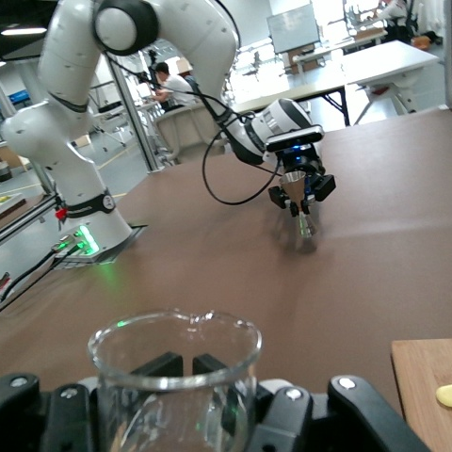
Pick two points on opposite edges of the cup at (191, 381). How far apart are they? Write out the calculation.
True size ≈ 4.7 cm
Opposite edges: (99, 381), (256, 381)
Size in pixels = 256 - 99 = 157 px
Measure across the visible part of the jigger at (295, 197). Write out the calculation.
True size ≈ 13.2 cm
Opposite edges: (291, 171), (303, 237)
Size in pixels = √((303 - 291)² + (237 - 171)²) = 67 px
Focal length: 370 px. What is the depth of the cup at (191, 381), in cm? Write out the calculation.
Distance from the camera = focal length · true size / size in pixels = 370 · 4.7 / 157 = 11.1 cm
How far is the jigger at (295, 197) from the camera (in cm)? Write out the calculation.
Distance from the camera = focal length · true size / size in pixels = 370 · 13.2 / 67 = 72.9 cm
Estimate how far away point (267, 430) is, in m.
0.092
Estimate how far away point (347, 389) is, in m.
0.103
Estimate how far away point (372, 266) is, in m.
0.600
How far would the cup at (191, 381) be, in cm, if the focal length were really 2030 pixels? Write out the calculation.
Distance from the camera = focal length · true size / size in pixels = 2030 · 4.7 / 157 = 60.8 cm
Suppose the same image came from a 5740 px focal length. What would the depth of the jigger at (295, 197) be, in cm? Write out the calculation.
Distance from the camera = focal length · true size / size in pixels = 5740 · 13.2 / 67 = 1130.9 cm
